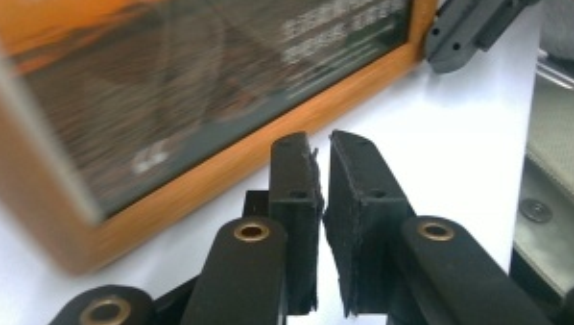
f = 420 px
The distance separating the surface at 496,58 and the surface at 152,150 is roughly 7.4 inches.
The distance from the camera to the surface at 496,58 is 8.8 inches.
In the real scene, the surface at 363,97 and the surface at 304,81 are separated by 1.5 inches, point to point.
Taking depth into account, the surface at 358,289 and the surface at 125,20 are 3.3 inches apart.
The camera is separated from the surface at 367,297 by 3.3 inches.
